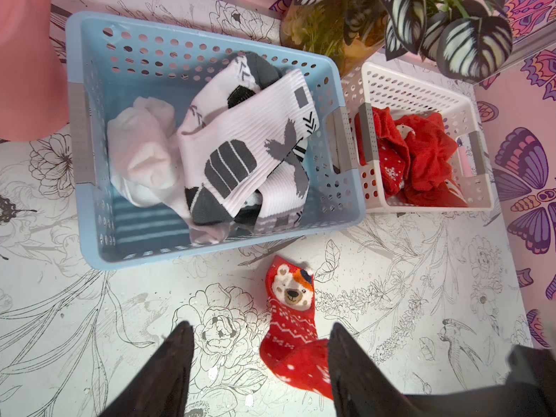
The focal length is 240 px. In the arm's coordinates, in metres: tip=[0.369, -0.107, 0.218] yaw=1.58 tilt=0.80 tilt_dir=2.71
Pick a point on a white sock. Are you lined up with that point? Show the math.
White sock: at (232, 151)
Going straight down, the gripper lands at: (190, 288)
Offset right in the picture ≈ 0.022 m
Offset up in the picture ≈ 0.131 m
Picture right, in the arm's axes = (cos(yaw), sin(yaw)) = (cos(1.58), sin(1.58)) = (-0.009, 1.000)
Picture up, in the arm's axes = (-sin(yaw), cos(yaw)) = (-1.000, -0.009)
Move = offset right × picture right + offset up × picture up = 0.022 × (-0.009, 1.000) + 0.131 × (-1.000, -0.009) = (-0.131, 0.021) m
Target = tip + move = (0.369, -0.107) + (-0.131, 0.021) = (0.238, -0.086) m
Length of the move = √((-0.131)² + 0.021²) = 0.133 m
Lined up (within 0.02 m)? 0.133 ≥ 0.02, so no
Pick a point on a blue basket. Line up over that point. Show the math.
Blue basket: at (131, 58)
Going straight down, the gripper lands at: (190, 288)
Offset right in the picture ≈ -0.083 m
Offset up in the picture ≈ 0.227 m
Picture right, in the arm's axes = (cos(yaw), sin(yaw)) = (cos(1.58), sin(1.58)) = (-0.009, 1.000)
Picture up, in the arm's axes = (-sin(yaw), cos(yaw)) = (-1.000, -0.009)
Move = offset right × picture right + offset up × picture up = -0.083 × (-0.009, 1.000) + 0.227 × (-1.000, -0.009) = (-0.226, -0.085) m
Target = tip + move = (0.369, -0.107) + (-0.226, -0.085) = (0.143, -0.192) m
Length of the move = √((-0.226)² + (-0.085)²) = 0.241 m
Lined up to begin with (within 0.02 m)? 0.241 ≥ 0.02, so no
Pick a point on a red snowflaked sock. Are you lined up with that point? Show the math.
Red snowflaked sock: at (288, 284)
Going straight down, the gripper lands at: (190, 288)
Offset right in the picture ≈ 0.117 m
Offset up in the picture ≈ 0.003 m
Picture right, in the arm's axes = (cos(yaw), sin(yaw)) = (cos(1.58), sin(1.58)) = (-0.009, 1.000)
Picture up, in the arm's axes = (-sin(yaw), cos(yaw)) = (-1.000, -0.009)
Move = offset right × picture right + offset up × picture up = 0.117 × (-0.009, 1.000) + 0.003 × (-1.000, -0.009) = (-0.004, 0.117) m
Target = tip + move = (0.369, -0.107) + (-0.004, 0.117) = (0.365, 0.010) m
Length of the move = √((-0.004)² + 0.117²) = 0.117 m
Lined up (within 0.02 m)? 0.117 ≥ 0.02, so no
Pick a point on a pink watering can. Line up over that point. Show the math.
Pink watering can: at (0, 72)
Going straight down, the gripper lands at: (190, 288)
Offset right in the picture ≈ -0.151 m
Offset up in the picture ≈ 0.146 m
Picture right, in the arm's axes = (cos(yaw), sin(yaw)) = (cos(1.58), sin(1.58)) = (-0.009, 1.000)
Picture up, in the arm's axes = (-sin(yaw), cos(yaw)) = (-1.000, -0.009)
Move = offset right × picture right + offset up × picture up = -0.151 × (-0.009, 1.000) + 0.146 × (-1.000, -0.009) = (-0.145, -0.152) m
Target = tip + move = (0.369, -0.107) + (-0.145, -0.152) = (0.224, -0.259) m
Length of the move = √((-0.145)² + (-0.152)²) = 0.210 m
Lined up to begin with (within 0.02 m)? 0.210 ≥ 0.02, so no
